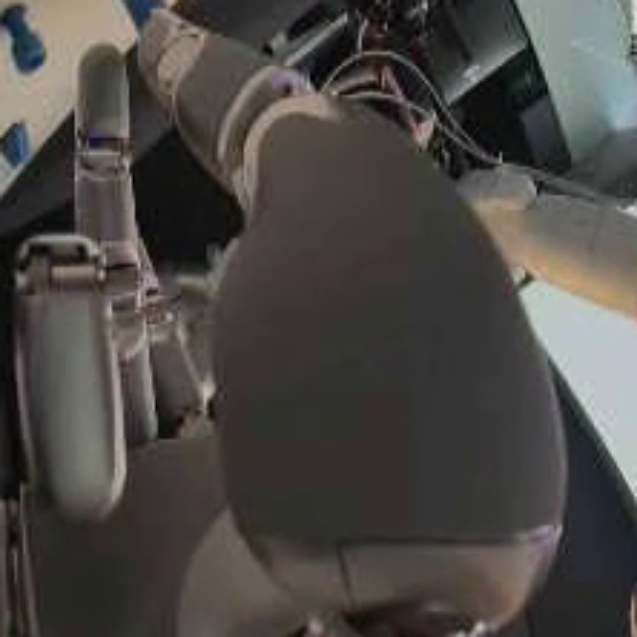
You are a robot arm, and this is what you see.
(1) Pixel (x=512, y=30) and pixel (x=67, y=110): which is further from the camera?
Solution: pixel (x=512, y=30)
(2) Pixel (x=15, y=15) and pixel (x=190, y=10): which is further from the camera?
Solution: pixel (x=190, y=10)
(3) Pixel (x=4, y=107) and pixel (x=494, y=21): which is further from the camera?
Solution: pixel (x=494, y=21)
(4) Find the depth of pixel (x=558, y=245).
Solution: about 42.4 centimeters
